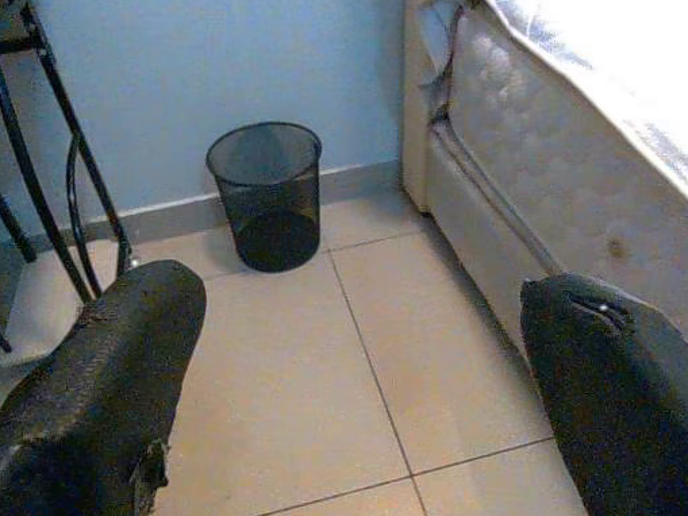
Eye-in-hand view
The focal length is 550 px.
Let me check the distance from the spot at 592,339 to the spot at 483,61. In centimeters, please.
Best guess: 89.1cm.

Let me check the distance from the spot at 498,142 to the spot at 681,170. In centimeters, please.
Best guess: 35.5cm.

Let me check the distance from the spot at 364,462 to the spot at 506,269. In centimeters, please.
Best guess: 39.8cm.

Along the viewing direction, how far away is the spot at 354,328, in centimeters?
Close to 110.5cm.

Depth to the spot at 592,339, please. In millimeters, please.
About 79mm from the camera.

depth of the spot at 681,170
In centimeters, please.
About 55.6cm from the camera.

